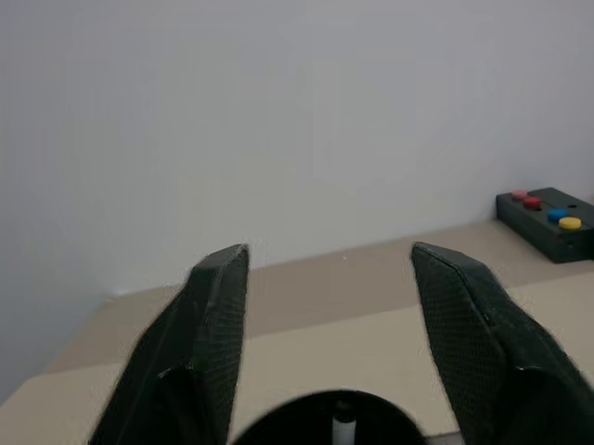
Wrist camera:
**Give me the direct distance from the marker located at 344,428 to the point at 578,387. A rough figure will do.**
5 inches

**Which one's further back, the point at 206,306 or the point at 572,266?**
The point at 572,266 sits farther back.

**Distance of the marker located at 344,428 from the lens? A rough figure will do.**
About 7 inches from the camera.

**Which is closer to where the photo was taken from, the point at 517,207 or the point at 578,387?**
Looks like the point at 578,387.

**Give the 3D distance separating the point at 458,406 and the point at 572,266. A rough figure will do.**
About 18 inches, straight-line.

